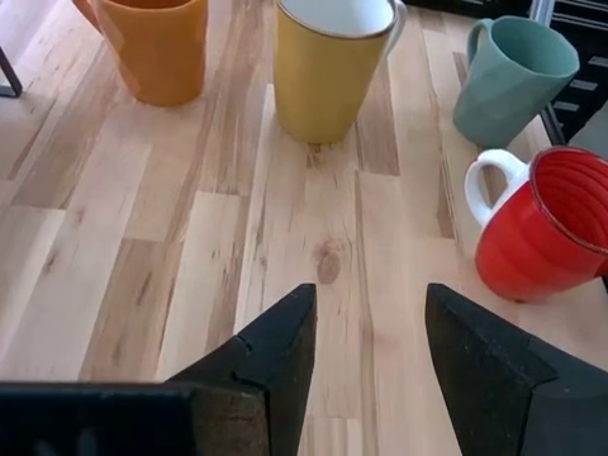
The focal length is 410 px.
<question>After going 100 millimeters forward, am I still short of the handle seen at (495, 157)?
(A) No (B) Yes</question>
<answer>B</answer>
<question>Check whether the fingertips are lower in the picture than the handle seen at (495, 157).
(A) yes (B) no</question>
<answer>A</answer>
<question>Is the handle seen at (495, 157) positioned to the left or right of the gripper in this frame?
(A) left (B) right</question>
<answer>B</answer>
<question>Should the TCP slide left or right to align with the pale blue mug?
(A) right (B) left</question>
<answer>A</answer>
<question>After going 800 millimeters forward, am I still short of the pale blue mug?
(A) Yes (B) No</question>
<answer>B</answer>
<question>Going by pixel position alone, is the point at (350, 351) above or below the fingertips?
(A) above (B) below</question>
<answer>B</answer>
